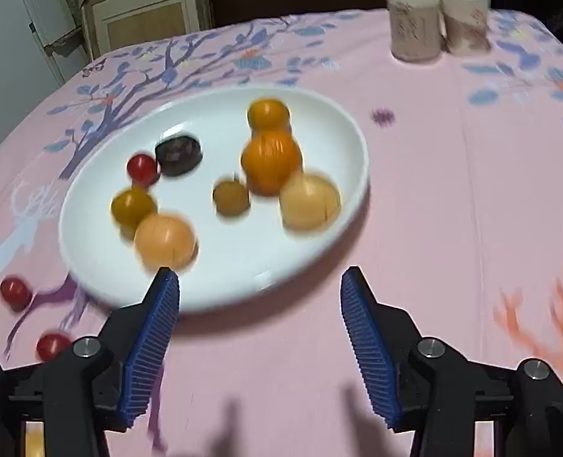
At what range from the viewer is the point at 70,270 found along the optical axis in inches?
9.19

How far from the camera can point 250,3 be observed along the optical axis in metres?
1.19

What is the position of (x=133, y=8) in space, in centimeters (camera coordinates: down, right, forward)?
(-87.2, -59.7, 123.5)

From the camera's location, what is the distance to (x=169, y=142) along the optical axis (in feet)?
1.07

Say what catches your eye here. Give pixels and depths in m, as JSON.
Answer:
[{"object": "red tomato", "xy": [142, 169], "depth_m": 0.313}, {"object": "paper cup", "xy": [465, 17], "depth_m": 0.350}, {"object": "white plate", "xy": [320, 125], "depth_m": 0.319}, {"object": "drink can", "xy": [415, 22], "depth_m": 0.363}, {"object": "amber tomato", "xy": [133, 206], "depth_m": 0.265}, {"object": "dark plum", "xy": [178, 156], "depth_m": 0.316}]

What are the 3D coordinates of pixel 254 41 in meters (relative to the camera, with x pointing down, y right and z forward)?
(-0.287, -0.040, 0.526)

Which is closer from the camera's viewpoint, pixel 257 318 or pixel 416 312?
pixel 416 312

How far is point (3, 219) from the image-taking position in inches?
13.71

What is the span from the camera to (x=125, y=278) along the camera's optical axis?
0.843ft

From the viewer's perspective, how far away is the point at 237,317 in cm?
23.4

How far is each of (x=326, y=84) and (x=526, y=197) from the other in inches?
10.13

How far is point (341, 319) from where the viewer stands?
8.62 inches

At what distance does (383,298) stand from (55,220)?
317mm

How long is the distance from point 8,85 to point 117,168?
1315 mm

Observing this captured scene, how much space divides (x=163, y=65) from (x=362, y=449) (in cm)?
58.3

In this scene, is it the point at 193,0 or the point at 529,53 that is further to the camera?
the point at 193,0

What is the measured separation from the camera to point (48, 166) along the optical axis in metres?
0.41

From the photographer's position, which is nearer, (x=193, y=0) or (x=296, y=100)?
(x=296, y=100)
